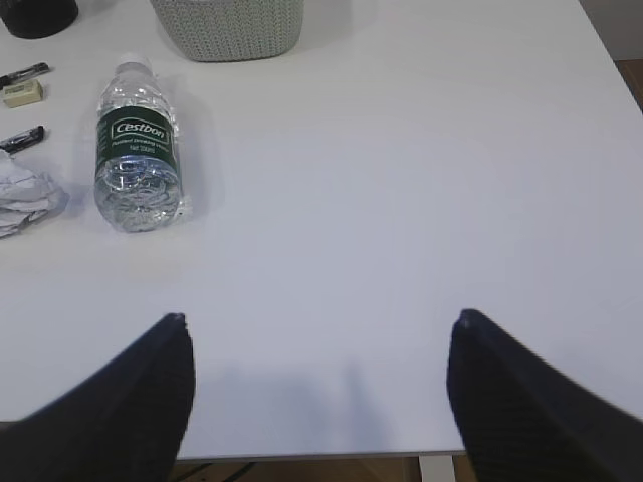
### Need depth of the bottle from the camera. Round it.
about 0.37 meters

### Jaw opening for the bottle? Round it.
about 0.06 meters

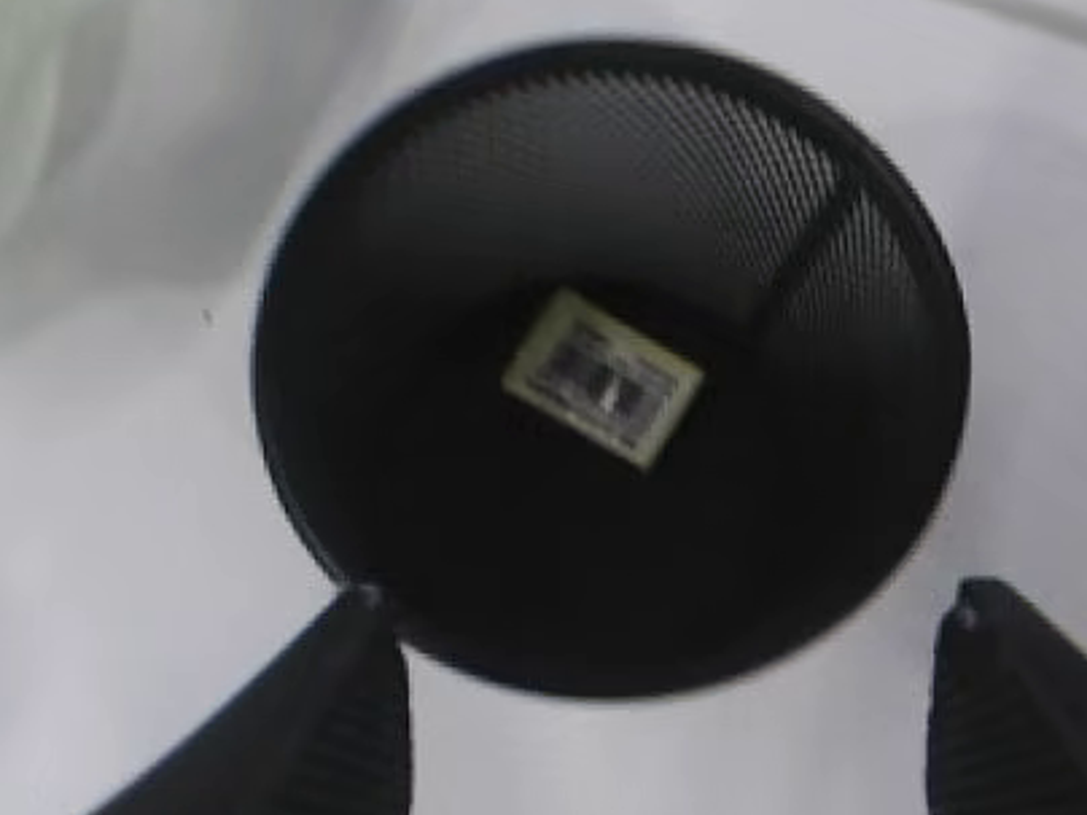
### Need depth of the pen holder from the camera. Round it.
about 0.24 meters

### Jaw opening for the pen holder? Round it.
about 0.08 meters

